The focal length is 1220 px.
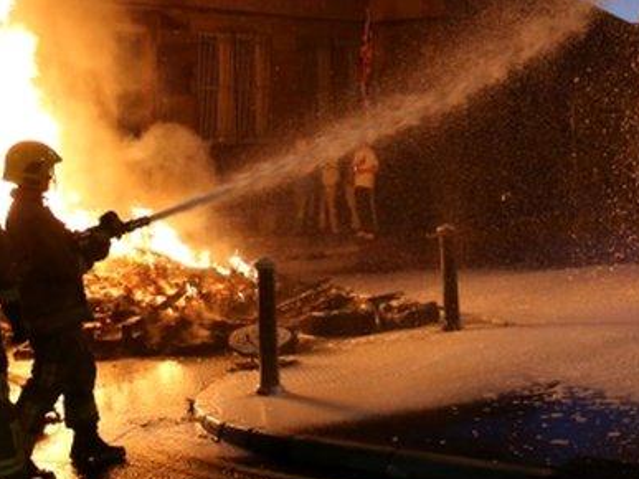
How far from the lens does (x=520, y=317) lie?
1137 centimetres

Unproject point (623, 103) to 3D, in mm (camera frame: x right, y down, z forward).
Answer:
(7736, -3458, 30427)

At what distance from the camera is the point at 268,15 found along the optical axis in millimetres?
24712

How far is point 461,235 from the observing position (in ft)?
71.5

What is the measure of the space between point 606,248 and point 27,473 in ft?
41.5

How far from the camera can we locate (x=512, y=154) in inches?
1065

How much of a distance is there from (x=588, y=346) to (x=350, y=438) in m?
3.06

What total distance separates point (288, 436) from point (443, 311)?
14.3 feet

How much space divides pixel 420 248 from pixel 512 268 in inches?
156

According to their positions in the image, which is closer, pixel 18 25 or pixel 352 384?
pixel 352 384

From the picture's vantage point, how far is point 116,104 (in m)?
22.1

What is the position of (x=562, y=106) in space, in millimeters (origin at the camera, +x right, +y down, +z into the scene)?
(5748, -3141, 28432)

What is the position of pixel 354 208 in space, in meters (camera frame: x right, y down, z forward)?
(0.64, -0.56, 22.31)

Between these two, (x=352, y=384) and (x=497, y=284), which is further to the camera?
(x=497, y=284)

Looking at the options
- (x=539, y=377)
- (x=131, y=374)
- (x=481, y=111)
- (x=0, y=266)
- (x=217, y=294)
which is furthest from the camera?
(x=481, y=111)

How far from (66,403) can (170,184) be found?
51.0ft

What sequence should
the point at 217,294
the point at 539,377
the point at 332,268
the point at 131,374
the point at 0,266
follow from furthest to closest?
the point at 332,268 → the point at 217,294 → the point at 131,374 → the point at 539,377 → the point at 0,266

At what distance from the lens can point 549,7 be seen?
30874 millimetres

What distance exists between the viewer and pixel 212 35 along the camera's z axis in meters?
23.9

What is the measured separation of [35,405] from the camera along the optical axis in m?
7.19

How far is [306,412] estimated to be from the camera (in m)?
7.90

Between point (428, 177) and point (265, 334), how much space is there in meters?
17.3

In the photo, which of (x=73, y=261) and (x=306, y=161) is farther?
(x=306, y=161)
